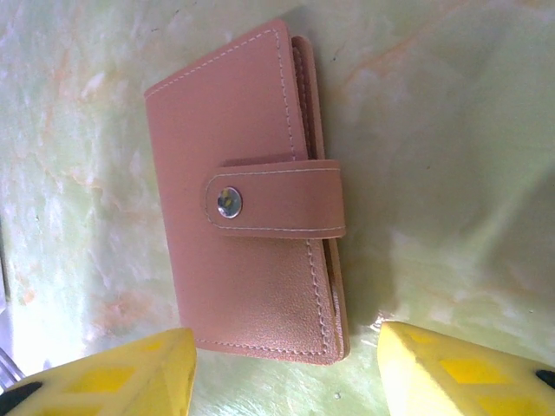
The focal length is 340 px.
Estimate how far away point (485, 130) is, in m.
0.082
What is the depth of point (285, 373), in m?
0.131
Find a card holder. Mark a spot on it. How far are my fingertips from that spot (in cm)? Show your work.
Where the fingertips would meet: pixel (286, 340), depth ≈ 9.3 cm
Card holder: pixel (249, 186), depth ≈ 10.0 cm
Forward = object depth − fingertip depth = 10.0 − 9.3 = 0.7 cm
Right of the fingertips ≈ -1.1 cm
Down from the fingertips ≈ -4.3 cm
Straight-line distance = √(forward² + right² + down²) = √(0.7² + (-1.1)² + (-4.3)²) = 4.5 cm
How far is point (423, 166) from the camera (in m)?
0.092
